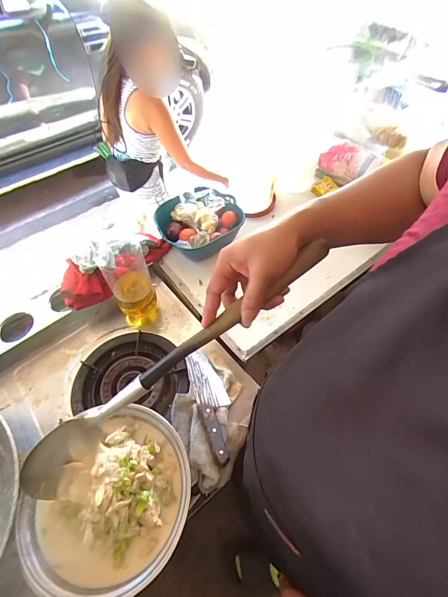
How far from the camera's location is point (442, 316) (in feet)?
0.686

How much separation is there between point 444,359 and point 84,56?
283.3 centimetres

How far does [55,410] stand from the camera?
69.4 centimetres

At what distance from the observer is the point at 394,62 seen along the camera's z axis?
101.0cm

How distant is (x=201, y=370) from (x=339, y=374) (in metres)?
0.461

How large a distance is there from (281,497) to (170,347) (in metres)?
0.493

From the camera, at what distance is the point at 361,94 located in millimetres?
1103

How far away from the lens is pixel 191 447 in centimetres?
60.7

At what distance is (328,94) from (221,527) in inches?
61.42

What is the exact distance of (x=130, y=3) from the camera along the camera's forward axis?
1.923m

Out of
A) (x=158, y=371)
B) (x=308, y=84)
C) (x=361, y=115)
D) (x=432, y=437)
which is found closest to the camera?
(x=432, y=437)

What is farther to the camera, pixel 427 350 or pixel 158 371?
pixel 158 371

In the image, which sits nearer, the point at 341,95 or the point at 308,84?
the point at 308,84

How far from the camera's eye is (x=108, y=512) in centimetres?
48.6

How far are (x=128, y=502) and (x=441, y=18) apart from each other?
1436 mm

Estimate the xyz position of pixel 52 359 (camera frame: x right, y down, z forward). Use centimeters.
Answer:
(-40.3, 14.5, 75.9)

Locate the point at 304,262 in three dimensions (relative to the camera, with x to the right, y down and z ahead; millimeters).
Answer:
(102, -46, 409)

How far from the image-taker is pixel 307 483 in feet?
1.003

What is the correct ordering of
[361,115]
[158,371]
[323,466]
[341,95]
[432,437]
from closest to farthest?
[432,437] → [323,466] → [158,371] → [341,95] → [361,115]

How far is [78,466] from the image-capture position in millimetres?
514

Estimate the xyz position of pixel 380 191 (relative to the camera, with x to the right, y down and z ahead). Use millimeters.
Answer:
(206, -141, 424)

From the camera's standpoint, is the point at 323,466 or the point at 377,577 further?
the point at 323,466

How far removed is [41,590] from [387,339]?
1.930ft
